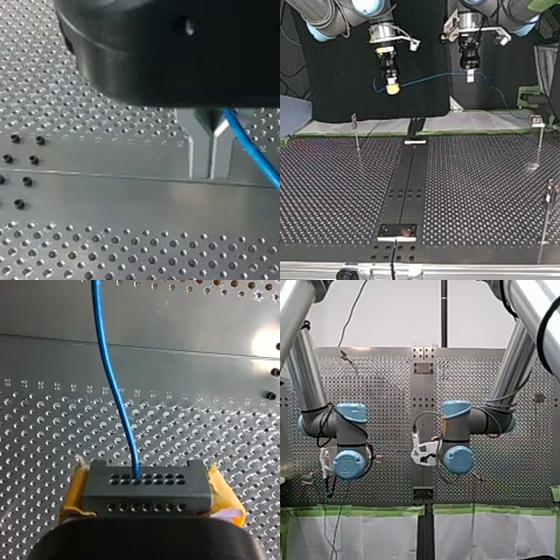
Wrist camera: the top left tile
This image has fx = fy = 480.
larger camera distance the spot at column 214, row 231 or the spot at column 21, row 92: the spot at column 21, row 92
camera-to-spot at column 73, row 146 distance: 578 millimeters
the spot at column 129, row 274 range from camera: 468 millimeters
lens-to-spot at column 114, row 247 distance: 487 millimeters
the spot at column 116, row 132 distance to camera: 591 millimeters
depth at the spot at column 163, row 144: 575 millimeters
